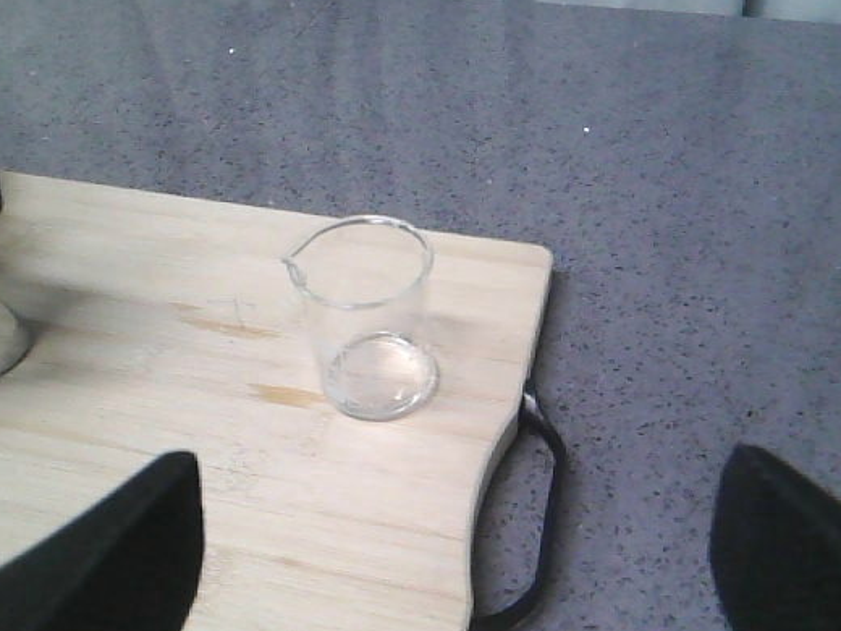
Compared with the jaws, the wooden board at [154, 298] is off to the left.
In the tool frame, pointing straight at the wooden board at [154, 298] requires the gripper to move down.
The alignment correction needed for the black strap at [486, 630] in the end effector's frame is 0.2 inches right and 4.3 inches down.
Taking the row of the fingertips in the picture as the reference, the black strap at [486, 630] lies below it.
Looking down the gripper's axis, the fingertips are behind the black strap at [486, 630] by 3.5 inches.
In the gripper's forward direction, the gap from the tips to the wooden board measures 8.9 inches.
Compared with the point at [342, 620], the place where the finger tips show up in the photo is higher.
